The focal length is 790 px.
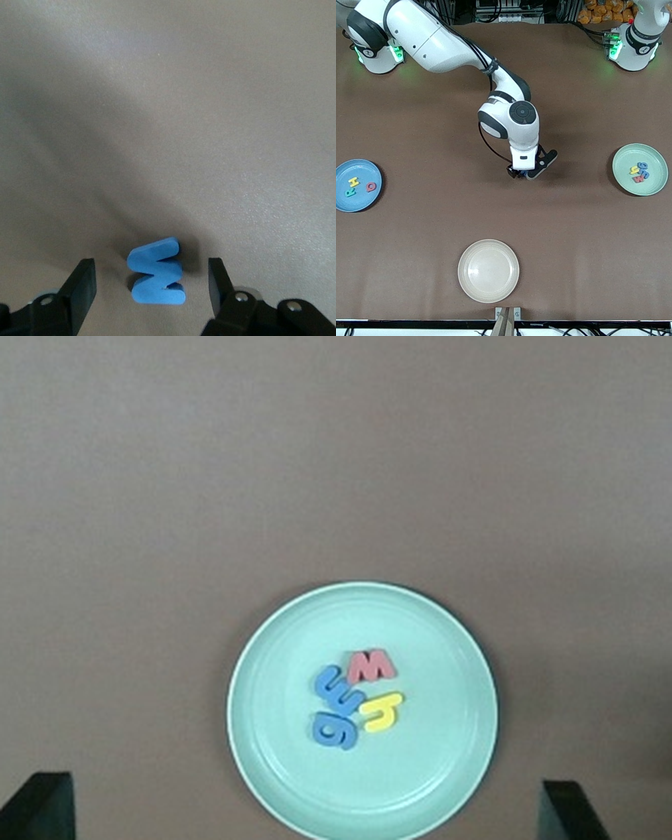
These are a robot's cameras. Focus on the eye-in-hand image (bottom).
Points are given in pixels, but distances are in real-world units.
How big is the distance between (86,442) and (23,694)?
20.2 cm

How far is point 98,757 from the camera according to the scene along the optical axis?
629 millimetres

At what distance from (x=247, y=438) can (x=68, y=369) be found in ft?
0.480

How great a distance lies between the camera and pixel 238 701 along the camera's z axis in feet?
1.964

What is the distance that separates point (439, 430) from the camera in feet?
1.927

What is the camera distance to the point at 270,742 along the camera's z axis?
2.014 feet

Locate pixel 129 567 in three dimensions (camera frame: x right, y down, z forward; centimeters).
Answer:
(-15.8, -1.7, 60.9)

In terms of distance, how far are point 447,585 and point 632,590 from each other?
0.464 feet

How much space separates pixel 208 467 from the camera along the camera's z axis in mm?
597

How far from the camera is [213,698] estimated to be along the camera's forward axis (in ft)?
2.032

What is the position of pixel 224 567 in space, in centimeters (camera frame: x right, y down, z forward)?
(-8.5, -1.7, 60.6)

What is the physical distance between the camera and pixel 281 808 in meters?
0.608

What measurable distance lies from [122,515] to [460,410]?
269 millimetres

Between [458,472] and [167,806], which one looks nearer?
[458,472]

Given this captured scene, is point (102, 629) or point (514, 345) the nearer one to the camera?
point (514, 345)

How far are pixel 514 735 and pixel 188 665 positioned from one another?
0.257 metres

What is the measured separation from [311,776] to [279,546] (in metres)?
0.178

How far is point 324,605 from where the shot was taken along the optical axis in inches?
23.40

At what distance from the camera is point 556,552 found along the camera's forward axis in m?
0.595

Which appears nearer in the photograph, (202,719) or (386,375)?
(386,375)

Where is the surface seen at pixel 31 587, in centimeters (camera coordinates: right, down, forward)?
(-23.4, -0.2, 61.4)
